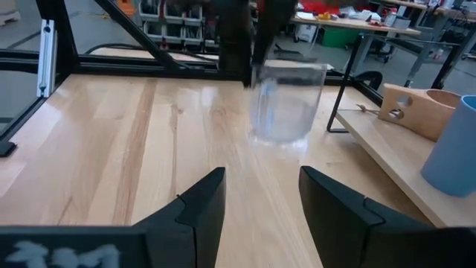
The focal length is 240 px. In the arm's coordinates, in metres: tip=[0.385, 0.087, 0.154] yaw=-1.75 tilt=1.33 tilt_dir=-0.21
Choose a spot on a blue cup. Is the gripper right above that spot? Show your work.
Blue cup: pixel (448, 170)
Where the gripper would land: below the picture
Gap right in the picture ~ 0.253 m
Gap up in the picture ~ 0.131 m
Picture right, in the arm's axes = (cos(yaw), sin(yaw)) = (cos(-1.75), sin(-1.75)) = (-0.178, -0.984)
Picture up, in the arm's axes = (-sin(yaw), cos(yaw)) = (0.984, -0.178)
Move = gap right * picture right + gap up * picture up = 0.253 * (-0.178, -0.984) + 0.131 * (0.984, -0.178) = (0.084, -0.272) m
New position = tip + move = (0.385, 0.087) + (0.084, -0.272) = (0.469, -0.185) m
Length of the move = sqrt(0.084**2 + (-0.272)**2) = 0.285 m
Lined up (within 0.02 m)? 0.285 >= 0.02, so no
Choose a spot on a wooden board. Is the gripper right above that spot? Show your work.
Wooden board: pixel (399, 149)
Where the gripper would land: below the picture
Gap right in the picture ~ 0.249 m
Gap up in the picture ~ 0.211 m
Picture right, in the arm's axes = (cos(yaw), sin(yaw)) = (cos(-1.75), sin(-1.75)) = (-0.178, -0.984)
Picture up, in the arm's axes = (-sin(yaw), cos(yaw)) = (0.984, -0.178)
Move = gap right * picture right + gap up * picture up = 0.249 * (-0.178, -0.984) + 0.211 * (0.984, -0.178) = (0.163, -0.283) m
New position = tip + move = (0.385, 0.087) + (0.163, -0.283) = (0.548, -0.196) m
Length of the move = sqrt(0.163**2 + (-0.283)**2) = 0.327 m
Lined up (within 0.02 m)? 0.327 >= 0.02, so no
